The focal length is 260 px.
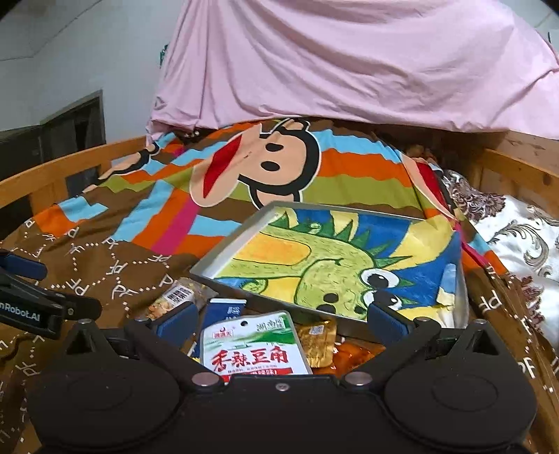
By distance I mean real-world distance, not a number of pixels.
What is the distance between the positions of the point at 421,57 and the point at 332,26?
0.30 meters

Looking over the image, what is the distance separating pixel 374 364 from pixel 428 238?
15.52 inches

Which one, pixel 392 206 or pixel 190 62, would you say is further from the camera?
pixel 190 62

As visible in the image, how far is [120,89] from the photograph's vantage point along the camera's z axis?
105.1cm

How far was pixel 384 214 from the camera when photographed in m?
0.43

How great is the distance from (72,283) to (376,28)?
0.92m

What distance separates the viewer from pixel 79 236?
352 millimetres

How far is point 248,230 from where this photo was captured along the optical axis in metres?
0.46

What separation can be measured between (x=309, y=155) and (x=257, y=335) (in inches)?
18.82

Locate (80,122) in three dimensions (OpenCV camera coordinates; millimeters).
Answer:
(-1355, -796, 1212)

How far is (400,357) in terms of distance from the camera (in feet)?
0.21

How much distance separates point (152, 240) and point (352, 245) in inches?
13.37

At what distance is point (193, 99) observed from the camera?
0.81m

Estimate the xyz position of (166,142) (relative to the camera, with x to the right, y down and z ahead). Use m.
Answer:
(-0.405, -0.343, 0.800)

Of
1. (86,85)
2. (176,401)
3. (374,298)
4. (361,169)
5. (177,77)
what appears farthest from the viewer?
(86,85)

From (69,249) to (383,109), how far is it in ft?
2.54

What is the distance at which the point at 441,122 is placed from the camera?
1.771ft

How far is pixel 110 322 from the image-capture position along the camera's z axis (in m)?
0.24

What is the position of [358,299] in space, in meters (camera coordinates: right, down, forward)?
(0.095, 0.073, 0.315)

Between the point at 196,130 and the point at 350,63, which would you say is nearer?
the point at 350,63

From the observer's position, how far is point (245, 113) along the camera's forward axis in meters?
0.78

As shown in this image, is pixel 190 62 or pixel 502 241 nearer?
pixel 502 241

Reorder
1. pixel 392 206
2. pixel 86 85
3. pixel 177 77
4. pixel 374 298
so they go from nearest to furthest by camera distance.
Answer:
pixel 374 298
pixel 392 206
pixel 177 77
pixel 86 85
